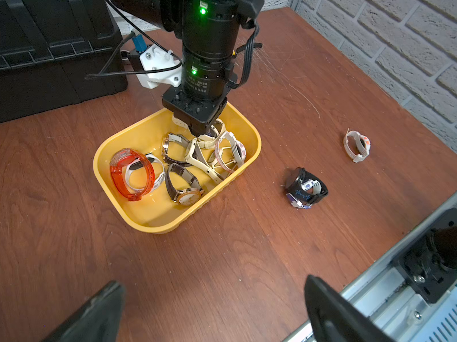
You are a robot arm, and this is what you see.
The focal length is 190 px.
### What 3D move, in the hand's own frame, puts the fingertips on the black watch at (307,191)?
right by 0.152 m, then down by 0.085 m, then forward by 0.215 m

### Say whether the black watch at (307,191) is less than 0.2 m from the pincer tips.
no

